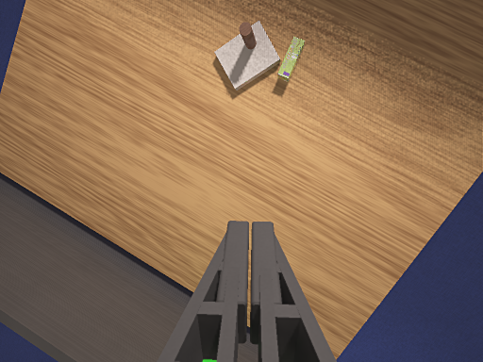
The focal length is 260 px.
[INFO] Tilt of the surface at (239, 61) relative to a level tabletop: 0 degrees
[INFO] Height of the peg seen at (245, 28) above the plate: 2.4 in
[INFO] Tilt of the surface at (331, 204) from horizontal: 0 degrees
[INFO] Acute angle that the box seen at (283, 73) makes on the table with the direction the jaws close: 67 degrees
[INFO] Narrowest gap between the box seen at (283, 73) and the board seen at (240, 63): 0.3 in
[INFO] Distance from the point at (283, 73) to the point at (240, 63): 3.2 in
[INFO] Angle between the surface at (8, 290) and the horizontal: 90 degrees
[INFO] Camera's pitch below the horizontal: 76 degrees
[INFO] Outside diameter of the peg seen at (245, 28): 0.8 in
